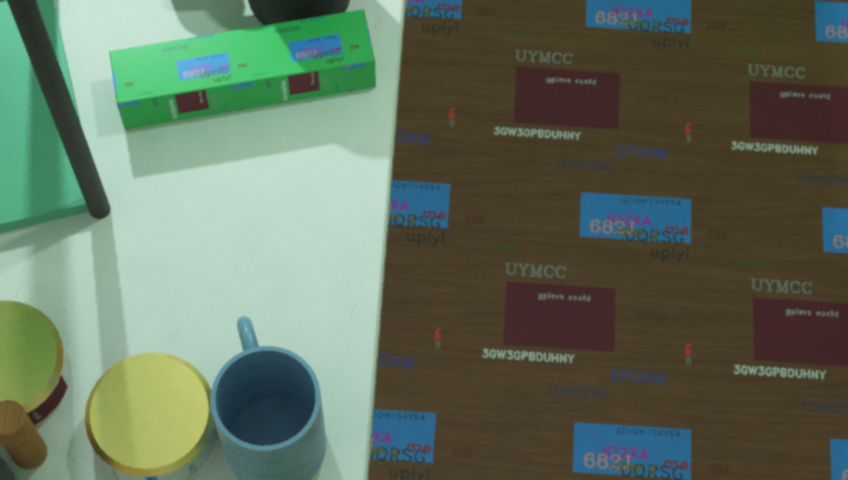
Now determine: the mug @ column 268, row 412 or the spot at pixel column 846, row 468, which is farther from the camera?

The spot at pixel column 846, row 468.

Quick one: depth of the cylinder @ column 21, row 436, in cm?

108 cm from the camera.

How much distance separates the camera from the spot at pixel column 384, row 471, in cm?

It's roughly 193 cm from the lens.

